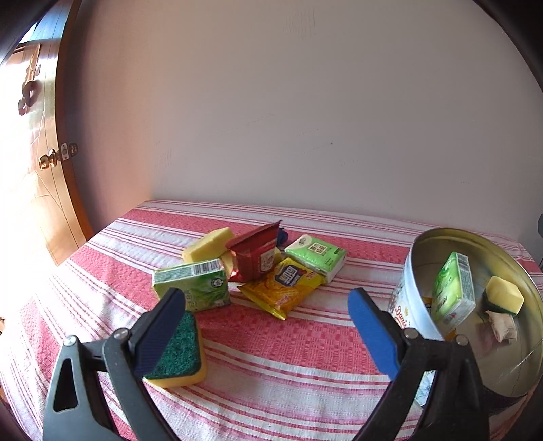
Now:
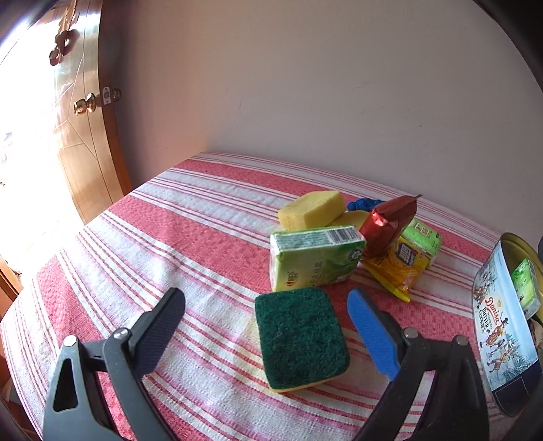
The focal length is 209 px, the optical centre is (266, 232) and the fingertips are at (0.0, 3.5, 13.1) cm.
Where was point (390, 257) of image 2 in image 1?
[267, 281]
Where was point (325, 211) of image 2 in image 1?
[210, 247]
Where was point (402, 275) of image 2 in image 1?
[276, 296]
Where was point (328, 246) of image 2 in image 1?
[188, 278]
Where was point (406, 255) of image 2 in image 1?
[289, 277]
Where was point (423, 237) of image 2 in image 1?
[316, 256]
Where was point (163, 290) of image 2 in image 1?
[100, 316]
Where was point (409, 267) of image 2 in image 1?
[288, 288]
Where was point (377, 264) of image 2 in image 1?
[252, 288]
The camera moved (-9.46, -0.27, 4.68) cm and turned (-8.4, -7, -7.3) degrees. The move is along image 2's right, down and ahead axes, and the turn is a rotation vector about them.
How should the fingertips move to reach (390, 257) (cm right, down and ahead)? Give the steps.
Match in image 1: (267, 281)
Lens distortion: too large to triangulate
Depth: about 17.7 cm
Right of the camera: about 12.2 cm
Down from the camera: about 2.5 cm
From the fingertips = (right, down, depth) - fingertips = (12.2, 2.5, 17.7) - (0.0, 3.5, 13.1) = (12.2, -1.0, 4.6) cm
Is that point where the fingertips would close? no
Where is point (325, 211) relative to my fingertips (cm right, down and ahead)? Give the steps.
Match in image 1: (210, 247)
Lens distortion: small
With the camera's turn undone = (210, 247) rotated by (8.4, 7, 7.3) degrees = (237, 211)
Parallax in x = 237 - 325 = -88 px
Pixels from centre = 237 - 266 = -29 px
Depth = (focal length * move right - pixels from centre * move ahead) / parallax = (209 * (-9.46) - (-29) * 4.68) / (-88) = (-1977.14 - (-135.72)) / (-88) = -1841.42 / (-88) = 20.9 cm
Right of the camera: about 6.1 cm
Down from the camera: about -2.2 cm
From the fingertips = (right, down, depth) - fingertips = (6.1, -2.2, 20.9) - (0.0, 3.5, 13.1) = (6.1, -5.7, 7.8) cm
Is that point where the fingertips would close? no
